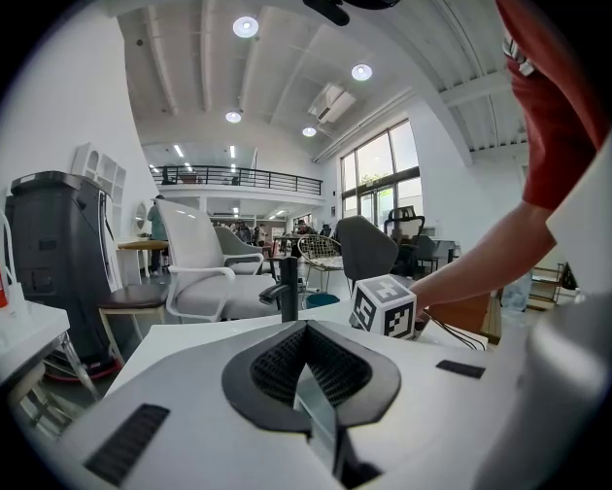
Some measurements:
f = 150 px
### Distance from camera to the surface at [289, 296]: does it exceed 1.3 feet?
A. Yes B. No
B. No

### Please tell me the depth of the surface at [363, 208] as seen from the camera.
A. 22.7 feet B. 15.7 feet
B. 15.7 feet

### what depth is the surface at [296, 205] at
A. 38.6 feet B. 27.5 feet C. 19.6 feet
C. 19.6 feet

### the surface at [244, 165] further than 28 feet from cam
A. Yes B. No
B. No

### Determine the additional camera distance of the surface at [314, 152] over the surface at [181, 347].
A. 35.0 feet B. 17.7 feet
B. 17.7 feet

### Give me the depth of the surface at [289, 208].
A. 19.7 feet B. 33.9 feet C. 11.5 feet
A. 19.7 feet

